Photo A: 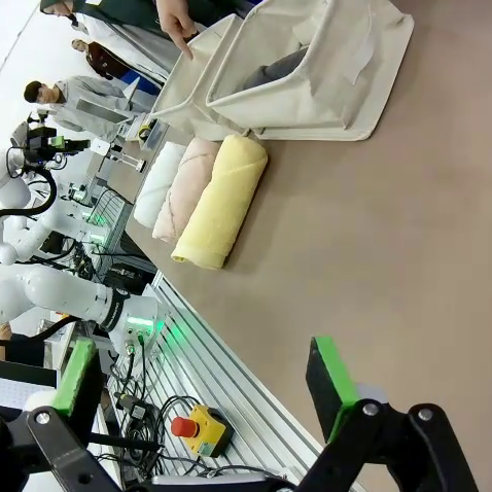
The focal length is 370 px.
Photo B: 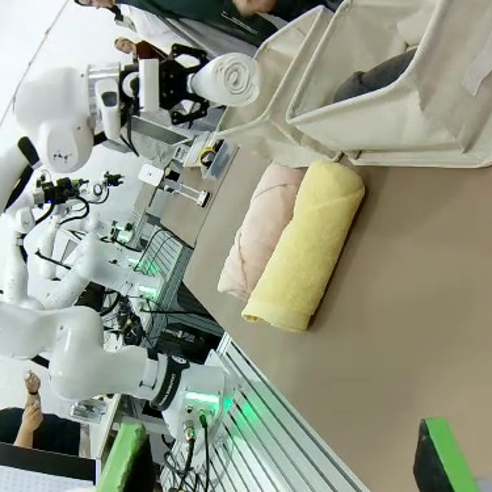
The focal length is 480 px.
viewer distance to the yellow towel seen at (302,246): 557 mm
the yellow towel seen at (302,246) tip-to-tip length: 212 mm
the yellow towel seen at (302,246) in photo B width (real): 77 mm
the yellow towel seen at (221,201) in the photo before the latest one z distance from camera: 556 mm
